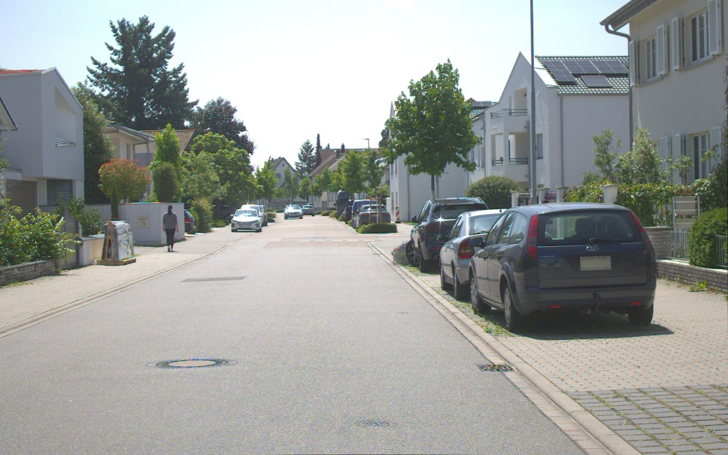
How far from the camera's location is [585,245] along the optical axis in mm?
16498

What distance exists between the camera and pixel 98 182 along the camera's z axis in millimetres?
60637

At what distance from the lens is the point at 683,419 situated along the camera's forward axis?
31.0ft

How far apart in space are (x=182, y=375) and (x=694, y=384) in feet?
15.3

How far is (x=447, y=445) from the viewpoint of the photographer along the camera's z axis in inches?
341

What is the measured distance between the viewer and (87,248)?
114 ft

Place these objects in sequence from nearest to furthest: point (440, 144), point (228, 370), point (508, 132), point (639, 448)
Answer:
point (639, 448)
point (228, 370)
point (440, 144)
point (508, 132)

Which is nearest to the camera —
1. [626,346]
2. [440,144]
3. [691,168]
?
[626,346]

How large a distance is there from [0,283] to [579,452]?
61.3 ft

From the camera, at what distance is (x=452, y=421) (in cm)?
963

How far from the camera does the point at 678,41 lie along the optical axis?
110 ft

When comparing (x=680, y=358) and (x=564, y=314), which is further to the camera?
(x=564, y=314)

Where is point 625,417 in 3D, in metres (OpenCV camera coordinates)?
(1.94, 1.42, 9.56)

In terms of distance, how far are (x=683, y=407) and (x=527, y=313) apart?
4.91 metres

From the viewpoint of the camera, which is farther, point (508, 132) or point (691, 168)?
point (508, 132)

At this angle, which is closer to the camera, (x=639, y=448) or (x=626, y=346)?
(x=639, y=448)

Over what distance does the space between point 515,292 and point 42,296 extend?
11462mm

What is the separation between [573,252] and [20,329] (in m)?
7.90

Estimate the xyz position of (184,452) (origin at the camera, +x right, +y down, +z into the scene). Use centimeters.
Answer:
(-114, 146, 834)

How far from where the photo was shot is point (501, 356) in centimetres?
1388

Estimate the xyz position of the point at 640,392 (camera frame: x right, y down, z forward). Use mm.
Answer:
(2328, 1401, 10830)

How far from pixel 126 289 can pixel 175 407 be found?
17.1 m

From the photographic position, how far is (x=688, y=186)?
32940mm
